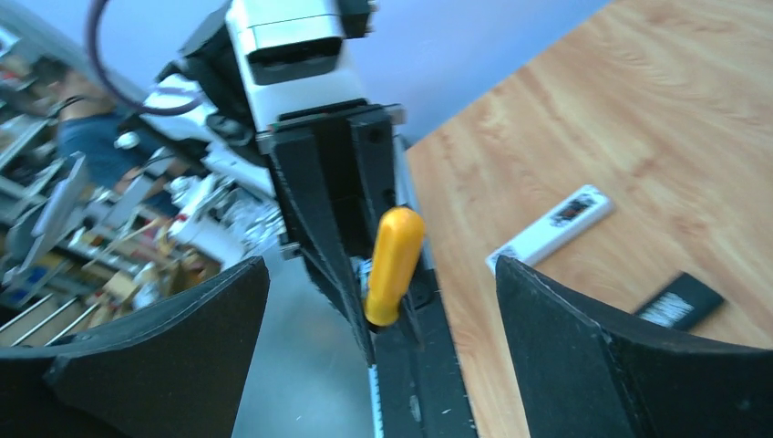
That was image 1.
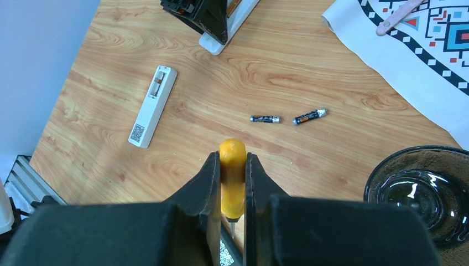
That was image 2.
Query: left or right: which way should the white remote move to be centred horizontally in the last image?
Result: right
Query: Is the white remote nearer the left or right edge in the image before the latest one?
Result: right
